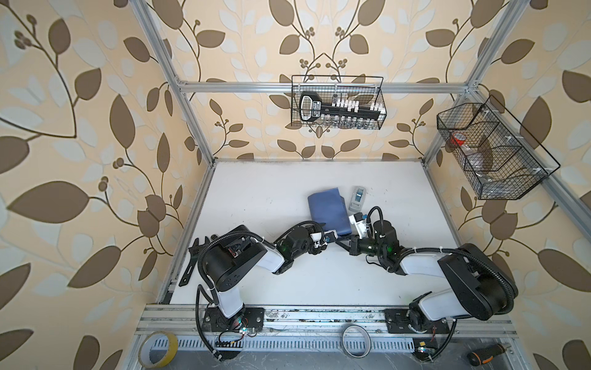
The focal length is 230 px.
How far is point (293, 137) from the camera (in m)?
1.141
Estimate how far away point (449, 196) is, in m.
1.092
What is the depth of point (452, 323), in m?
0.717
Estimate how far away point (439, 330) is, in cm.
73.5
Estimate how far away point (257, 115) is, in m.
1.048
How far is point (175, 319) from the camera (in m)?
0.773
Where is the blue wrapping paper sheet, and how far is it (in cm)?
(328, 208), 95.3 cm
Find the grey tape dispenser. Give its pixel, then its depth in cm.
(358, 197), 102.0 cm
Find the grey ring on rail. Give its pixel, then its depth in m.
(367, 346), 0.714 m
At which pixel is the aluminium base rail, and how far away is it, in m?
(154, 319), 0.771 m
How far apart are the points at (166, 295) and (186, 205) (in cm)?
38.0
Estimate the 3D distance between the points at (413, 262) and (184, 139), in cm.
103.0
